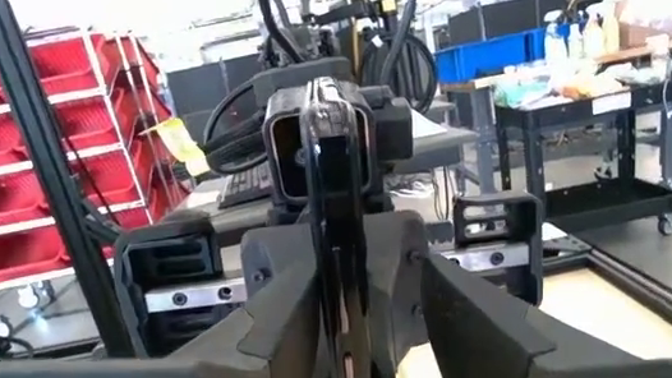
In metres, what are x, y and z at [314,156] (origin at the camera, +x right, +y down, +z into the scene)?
(-0.005, -0.007, 0.095)

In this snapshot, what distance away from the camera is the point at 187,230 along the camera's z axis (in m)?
0.176

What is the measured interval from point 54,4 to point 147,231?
3.386m

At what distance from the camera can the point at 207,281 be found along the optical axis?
176 millimetres

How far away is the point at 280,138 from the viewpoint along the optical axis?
0.602 feet

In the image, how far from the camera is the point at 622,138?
276.5cm

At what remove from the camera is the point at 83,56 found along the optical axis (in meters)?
2.549

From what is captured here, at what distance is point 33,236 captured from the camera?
2688mm

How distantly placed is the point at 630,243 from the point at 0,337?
2825mm

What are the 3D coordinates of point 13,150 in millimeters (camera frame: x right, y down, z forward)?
(-2051, -247, 2626)

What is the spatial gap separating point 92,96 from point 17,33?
2351 millimetres

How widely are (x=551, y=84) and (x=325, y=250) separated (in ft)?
8.714

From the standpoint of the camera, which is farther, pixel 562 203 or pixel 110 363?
pixel 562 203

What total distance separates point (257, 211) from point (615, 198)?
2.499 metres

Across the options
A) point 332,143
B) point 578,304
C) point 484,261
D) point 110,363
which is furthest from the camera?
point 578,304

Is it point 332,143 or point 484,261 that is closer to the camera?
point 332,143

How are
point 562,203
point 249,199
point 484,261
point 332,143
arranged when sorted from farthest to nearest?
point 562,203
point 249,199
point 484,261
point 332,143

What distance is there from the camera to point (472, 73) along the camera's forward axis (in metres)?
2.790

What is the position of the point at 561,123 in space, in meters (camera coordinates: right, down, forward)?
(1.275, -0.371, 2.353)

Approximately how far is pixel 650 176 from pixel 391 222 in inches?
131.70

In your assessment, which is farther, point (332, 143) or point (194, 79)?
point (194, 79)

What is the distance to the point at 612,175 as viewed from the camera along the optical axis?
116.15 inches

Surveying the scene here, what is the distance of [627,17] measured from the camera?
2.435m
